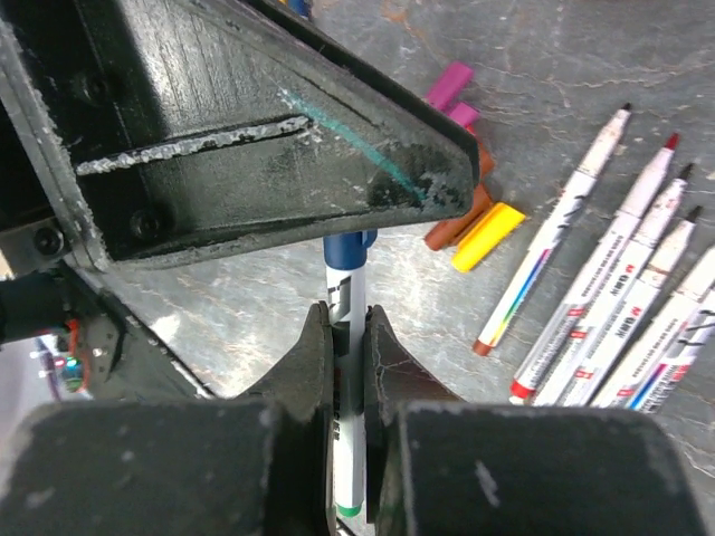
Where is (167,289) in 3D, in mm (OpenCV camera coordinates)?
(-160, 17, 365)

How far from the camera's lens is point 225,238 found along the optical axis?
0.094m

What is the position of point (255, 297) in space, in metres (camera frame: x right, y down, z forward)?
(-0.073, 0.020, 0.312)

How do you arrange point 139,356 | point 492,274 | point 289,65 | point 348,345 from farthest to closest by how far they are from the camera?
1. point 139,356
2. point 492,274
3. point 348,345
4. point 289,65

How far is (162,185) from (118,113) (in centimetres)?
1.7

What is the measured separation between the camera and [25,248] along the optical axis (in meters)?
0.086

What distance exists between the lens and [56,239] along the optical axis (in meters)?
0.093

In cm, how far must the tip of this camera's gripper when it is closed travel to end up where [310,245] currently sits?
14.0

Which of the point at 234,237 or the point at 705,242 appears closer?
the point at 234,237

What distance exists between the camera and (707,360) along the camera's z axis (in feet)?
0.596

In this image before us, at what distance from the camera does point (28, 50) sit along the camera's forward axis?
0.256 feet

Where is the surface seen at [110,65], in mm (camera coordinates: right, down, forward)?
(-50, -42, 88)

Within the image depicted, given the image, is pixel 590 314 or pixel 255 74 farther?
pixel 590 314

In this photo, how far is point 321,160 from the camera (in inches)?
3.43

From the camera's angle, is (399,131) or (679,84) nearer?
(399,131)

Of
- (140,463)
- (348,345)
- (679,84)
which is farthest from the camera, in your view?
(679,84)

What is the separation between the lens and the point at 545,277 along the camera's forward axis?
0.692 ft

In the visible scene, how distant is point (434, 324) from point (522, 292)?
0.054 meters

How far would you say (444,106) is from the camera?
220mm

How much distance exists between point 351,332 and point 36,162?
0.077 m

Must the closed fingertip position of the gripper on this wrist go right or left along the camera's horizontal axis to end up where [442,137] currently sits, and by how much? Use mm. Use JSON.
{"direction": "right", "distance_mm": 18}

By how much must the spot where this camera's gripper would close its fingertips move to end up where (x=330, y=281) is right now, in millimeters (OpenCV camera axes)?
(-5, -14, -39)

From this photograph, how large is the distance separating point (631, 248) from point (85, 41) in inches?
7.91

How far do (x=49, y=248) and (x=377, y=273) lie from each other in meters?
0.184

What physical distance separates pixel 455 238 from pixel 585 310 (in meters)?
0.070

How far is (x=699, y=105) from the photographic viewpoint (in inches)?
6.84

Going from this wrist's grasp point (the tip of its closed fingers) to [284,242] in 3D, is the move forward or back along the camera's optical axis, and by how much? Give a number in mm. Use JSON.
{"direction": "back", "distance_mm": 56}
